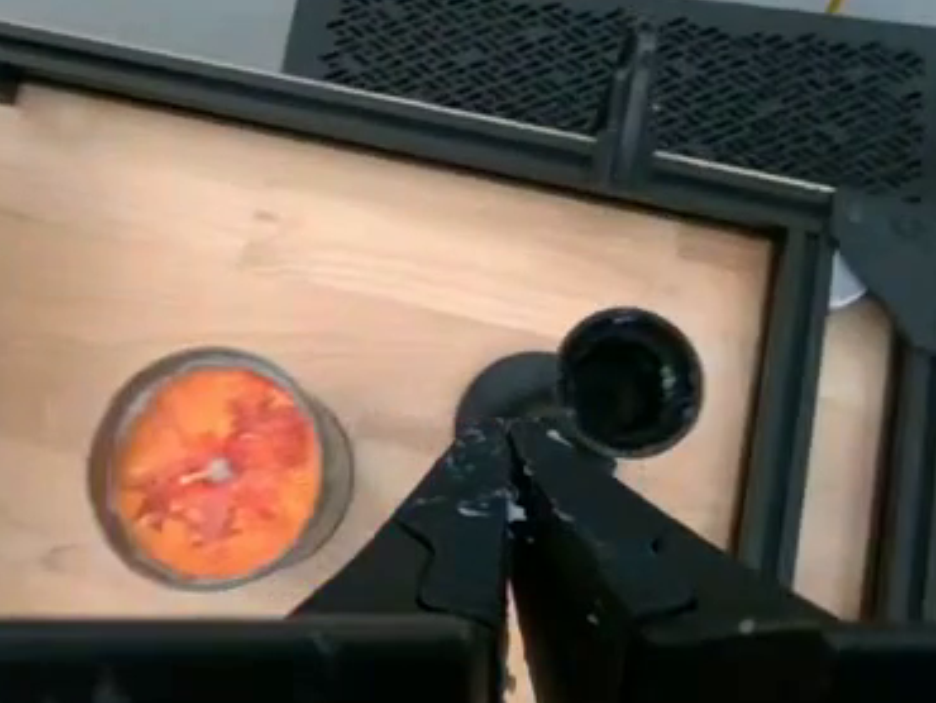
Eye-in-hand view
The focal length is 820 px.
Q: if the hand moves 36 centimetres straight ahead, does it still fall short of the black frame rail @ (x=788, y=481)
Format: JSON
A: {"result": false}
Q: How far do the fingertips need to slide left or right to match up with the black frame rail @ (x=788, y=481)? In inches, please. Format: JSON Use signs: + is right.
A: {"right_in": 5.3}
